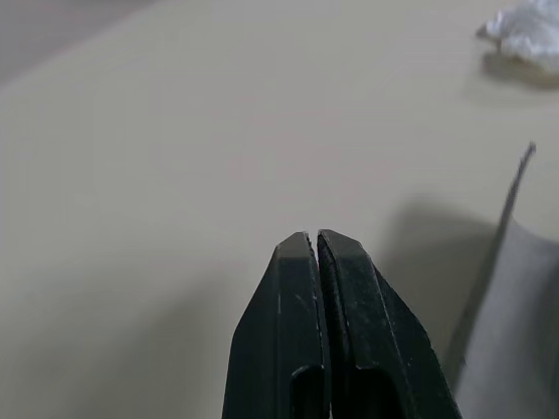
**Question:** So how far away from us is the point at (x=534, y=304) in this picture in mm? No need to be exact.
**Answer:** Maybe 150 mm.

**Question:** What's the z-distance of the point at (x=415, y=248) from the camera in mm? No need to be exact.
**Answer:** Around 166 mm.

**Question:** What is the distance between the camera and the point at (x=378, y=290) in mm? No need to be exact.
**Answer:** About 70 mm.

**Question:** I'm checking: the point at (x=464, y=383) further than 85 mm from the camera? True or false?
**Answer:** true

